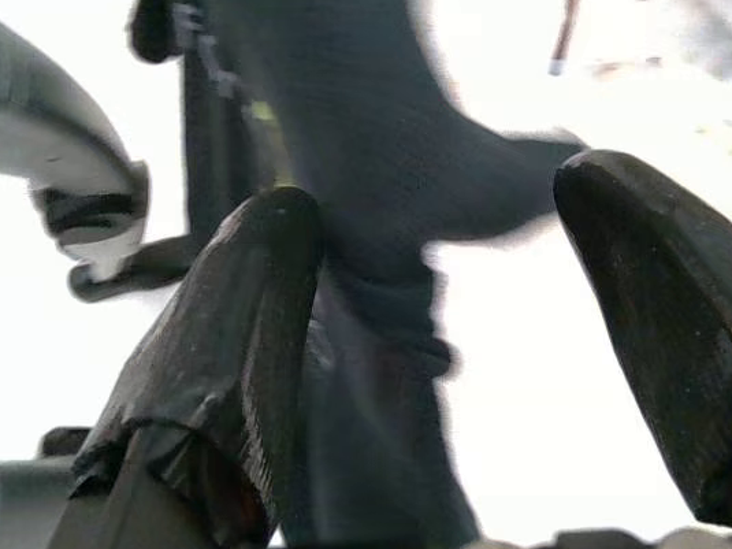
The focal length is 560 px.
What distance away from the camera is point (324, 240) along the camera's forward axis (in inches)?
3.47

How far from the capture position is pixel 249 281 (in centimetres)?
6.8

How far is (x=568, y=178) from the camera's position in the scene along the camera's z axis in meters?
0.090

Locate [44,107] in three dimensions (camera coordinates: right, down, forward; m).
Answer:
(-0.212, -0.111, 0.367)

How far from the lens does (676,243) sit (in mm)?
66

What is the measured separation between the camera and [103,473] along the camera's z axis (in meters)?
0.064

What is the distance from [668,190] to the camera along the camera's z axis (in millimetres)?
76

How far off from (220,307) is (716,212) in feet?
0.216

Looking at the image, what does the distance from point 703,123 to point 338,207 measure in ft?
3.898

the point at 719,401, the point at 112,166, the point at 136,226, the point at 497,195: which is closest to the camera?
the point at 719,401

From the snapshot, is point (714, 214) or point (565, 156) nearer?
point (714, 214)

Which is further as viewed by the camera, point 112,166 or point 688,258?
point 112,166

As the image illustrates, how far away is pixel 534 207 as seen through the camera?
0.095 metres

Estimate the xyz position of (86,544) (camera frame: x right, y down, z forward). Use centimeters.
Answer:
(-2.9, 2.8, 5.9)

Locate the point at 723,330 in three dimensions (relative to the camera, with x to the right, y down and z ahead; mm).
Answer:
(39, 6, 58)

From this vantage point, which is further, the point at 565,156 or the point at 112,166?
the point at 112,166

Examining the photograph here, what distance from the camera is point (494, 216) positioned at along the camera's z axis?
0.313ft

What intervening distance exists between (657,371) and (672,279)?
0.012m

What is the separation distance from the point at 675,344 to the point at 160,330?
2.42 inches

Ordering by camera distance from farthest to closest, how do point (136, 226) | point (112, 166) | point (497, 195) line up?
point (136, 226) → point (112, 166) → point (497, 195)

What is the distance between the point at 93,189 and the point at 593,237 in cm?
48.1

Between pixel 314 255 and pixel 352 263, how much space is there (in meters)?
0.012

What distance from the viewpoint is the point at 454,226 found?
0.096 m
